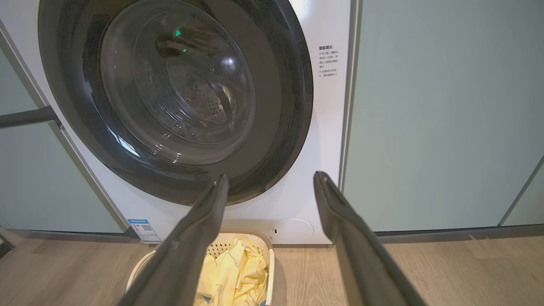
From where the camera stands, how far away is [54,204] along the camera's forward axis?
0.586 metres

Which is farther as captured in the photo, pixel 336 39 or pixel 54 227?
pixel 54 227

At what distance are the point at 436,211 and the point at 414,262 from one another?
162 mm

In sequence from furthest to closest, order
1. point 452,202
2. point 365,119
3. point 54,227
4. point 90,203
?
1. point 54,227
2. point 90,203
3. point 452,202
4. point 365,119

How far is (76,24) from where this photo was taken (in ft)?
1.027

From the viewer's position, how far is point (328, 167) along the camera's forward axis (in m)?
0.436

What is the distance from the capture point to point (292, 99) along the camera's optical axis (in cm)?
32.1

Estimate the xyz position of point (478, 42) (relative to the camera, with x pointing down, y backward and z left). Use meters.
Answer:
(-0.170, -0.296, -0.313)

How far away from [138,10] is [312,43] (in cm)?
27.9

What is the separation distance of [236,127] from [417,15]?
0.338 metres

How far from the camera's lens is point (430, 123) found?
370 millimetres

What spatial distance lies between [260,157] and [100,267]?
0.686m

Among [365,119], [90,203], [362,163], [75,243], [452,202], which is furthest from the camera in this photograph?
[75,243]

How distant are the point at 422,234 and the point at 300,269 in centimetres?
34.6

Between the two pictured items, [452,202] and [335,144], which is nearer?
[335,144]

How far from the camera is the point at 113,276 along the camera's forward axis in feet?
2.010

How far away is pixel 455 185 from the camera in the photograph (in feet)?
1.465

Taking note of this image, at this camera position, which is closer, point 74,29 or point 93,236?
point 74,29

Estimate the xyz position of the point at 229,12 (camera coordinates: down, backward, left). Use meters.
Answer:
(-0.193, -0.279, 0.057)

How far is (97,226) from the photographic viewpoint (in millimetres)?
629

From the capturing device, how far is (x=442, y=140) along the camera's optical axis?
1.269ft

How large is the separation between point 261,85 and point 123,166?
348mm

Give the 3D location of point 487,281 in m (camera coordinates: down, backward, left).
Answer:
(0.318, -0.482, -0.537)
